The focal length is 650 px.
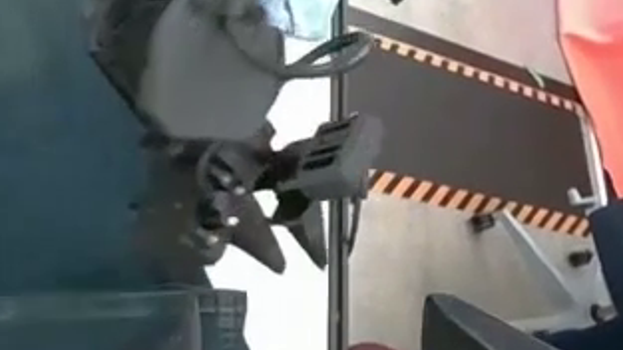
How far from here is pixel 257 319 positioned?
0.557 meters

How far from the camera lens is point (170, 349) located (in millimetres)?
81

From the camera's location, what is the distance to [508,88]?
2494mm

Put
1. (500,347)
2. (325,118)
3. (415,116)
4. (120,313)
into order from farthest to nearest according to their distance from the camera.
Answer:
(415,116) > (325,118) > (120,313) > (500,347)

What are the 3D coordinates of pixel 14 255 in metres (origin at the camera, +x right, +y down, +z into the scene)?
(-0.219, 0.059, 0.455)

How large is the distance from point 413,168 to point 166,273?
5.281 feet

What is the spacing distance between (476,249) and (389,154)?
42.1 centimetres

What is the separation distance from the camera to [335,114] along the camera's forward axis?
0.698 m

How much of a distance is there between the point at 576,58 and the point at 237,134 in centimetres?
283.4

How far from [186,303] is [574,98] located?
2529 millimetres

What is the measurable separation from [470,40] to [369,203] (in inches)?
35.53

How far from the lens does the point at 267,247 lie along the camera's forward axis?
435mm

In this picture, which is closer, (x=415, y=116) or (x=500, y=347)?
(x=500, y=347)

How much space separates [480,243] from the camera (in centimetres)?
211.3

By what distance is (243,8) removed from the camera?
298 millimetres

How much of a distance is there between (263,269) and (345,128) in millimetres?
239

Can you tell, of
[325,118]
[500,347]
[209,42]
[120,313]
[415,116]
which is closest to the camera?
[500,347]

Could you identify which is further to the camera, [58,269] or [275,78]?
[58,269]

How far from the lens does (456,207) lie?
2118 mm

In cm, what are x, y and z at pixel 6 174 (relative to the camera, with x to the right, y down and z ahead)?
(-23.5, -0.1, 47.8)

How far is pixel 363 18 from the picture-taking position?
2201 mm

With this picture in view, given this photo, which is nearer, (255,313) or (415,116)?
(255,313)

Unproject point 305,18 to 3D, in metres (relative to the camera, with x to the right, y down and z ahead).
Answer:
(-0.009, -0.165, 0.699)
